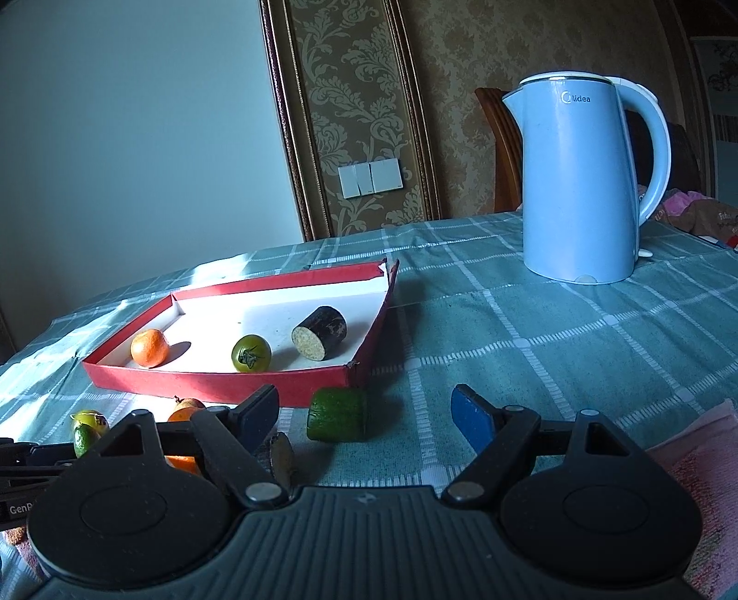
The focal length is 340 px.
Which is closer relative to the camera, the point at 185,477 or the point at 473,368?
the point at 185,477

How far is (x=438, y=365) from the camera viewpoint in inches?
9.72

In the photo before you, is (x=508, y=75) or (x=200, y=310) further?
(x=508, y=75)

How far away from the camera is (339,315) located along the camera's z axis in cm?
28.4

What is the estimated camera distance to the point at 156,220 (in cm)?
85.4

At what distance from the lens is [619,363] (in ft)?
0.64

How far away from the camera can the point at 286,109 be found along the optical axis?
778mm

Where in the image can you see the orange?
(182, 461)

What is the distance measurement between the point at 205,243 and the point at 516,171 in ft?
3.11

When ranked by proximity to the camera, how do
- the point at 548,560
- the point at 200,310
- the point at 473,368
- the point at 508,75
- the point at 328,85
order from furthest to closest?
the point at 508,75 > the point at 328,85 > the point at 200,310 > the point at 473,368 > the point at 548,560

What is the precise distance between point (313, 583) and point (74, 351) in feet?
1.92

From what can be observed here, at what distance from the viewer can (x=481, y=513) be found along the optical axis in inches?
1.93

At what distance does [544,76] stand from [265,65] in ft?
2.56

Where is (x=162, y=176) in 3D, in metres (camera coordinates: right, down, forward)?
(-0.577, -0.372, 0.813)

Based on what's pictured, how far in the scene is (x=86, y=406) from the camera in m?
0.26

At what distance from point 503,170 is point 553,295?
2.707ft

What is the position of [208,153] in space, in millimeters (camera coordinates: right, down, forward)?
(-431, -423, 818)

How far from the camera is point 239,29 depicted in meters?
0.68
